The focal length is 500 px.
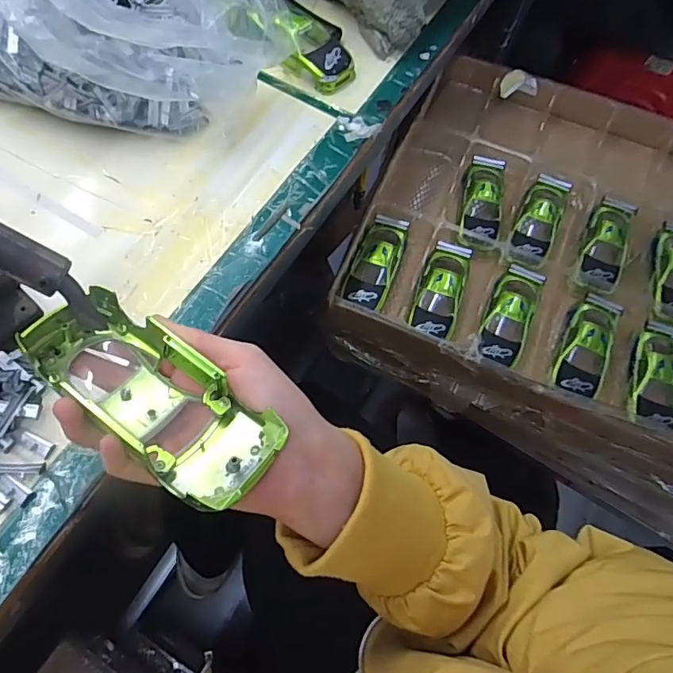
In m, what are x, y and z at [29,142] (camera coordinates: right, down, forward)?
(-0.291, -0.183, 0.441)

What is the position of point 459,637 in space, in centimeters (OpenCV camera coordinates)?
(6.8, 17.4, 29.9)

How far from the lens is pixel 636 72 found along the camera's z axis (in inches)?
50.32

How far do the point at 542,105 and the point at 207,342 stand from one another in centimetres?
69.8

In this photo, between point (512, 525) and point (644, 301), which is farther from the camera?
point (644, 301)

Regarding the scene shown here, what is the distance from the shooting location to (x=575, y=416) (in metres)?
0.541

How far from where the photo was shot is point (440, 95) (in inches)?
30.23

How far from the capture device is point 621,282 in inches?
24.94

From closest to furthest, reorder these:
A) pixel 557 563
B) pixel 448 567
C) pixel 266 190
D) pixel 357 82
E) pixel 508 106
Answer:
pixel 448 567 < pixel 557 563 < pixel 266 190 < pixel 357 82 < pixel 508 106

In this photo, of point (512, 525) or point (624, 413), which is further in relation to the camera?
point (624, 413)

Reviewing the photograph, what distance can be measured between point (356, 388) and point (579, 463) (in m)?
0.491

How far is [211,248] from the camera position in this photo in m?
0.416

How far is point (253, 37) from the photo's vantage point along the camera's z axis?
0.446 meters

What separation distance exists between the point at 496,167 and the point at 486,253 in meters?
0.125

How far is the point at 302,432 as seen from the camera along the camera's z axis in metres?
0.233

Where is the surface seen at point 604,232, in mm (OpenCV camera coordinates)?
(325, -130, 652)

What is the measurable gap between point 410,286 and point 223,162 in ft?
0.861

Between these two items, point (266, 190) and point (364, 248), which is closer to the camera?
point (266, 190)

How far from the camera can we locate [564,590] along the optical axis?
28.4cm

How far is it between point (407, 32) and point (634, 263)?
38.7 cm

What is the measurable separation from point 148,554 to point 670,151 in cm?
102.2

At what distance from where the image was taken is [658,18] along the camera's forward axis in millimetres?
1156

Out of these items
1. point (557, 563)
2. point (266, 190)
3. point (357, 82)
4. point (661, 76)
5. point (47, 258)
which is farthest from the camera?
point (661, 76)
